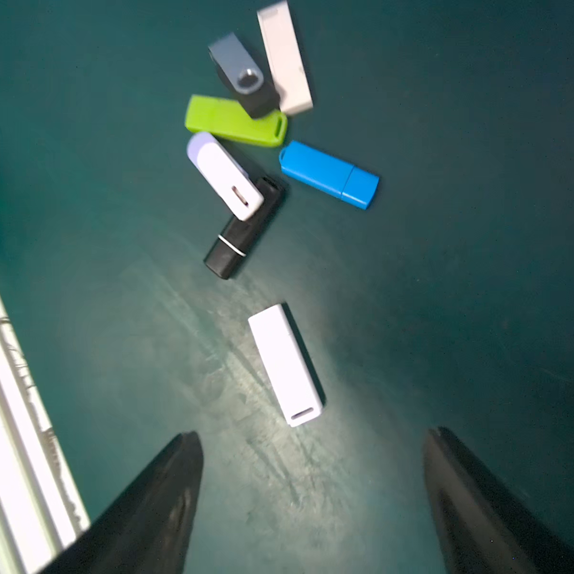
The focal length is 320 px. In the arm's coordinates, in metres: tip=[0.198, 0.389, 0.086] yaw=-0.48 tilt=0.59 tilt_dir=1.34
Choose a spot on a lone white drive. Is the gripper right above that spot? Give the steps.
Lone white drive: pixel (285, 364)
Where the gripper would land: (328, 396)
Offset right in the image ≈ -0.022 m
Offset up in the image ≈ 0.014 m
Image right, in the arm's axes = (cos(yaw), sin(yaw)) = (cos(-0.48), sin(-0.48)) = (0.887, -0.462)
Image up, in the arm's axes = (-sin(yaw), cos(yaw)) = (0.462, 0.887)
Move = offset right × image right + offset up × image up = -0.022 × (0.887, -0.462) + 0.014 × (0.462, 0.887) = (-0.013, 0.023) m
Target = tip + move = (0.198, 0.389) + (-0.013, 0.023) = (0.185, 0.412) m
Length of the move = √((-0.013)² + 0.023²) = 0.026 m
Lined up (within 0.02 m)? 0.026 ≥ 0.02, so no
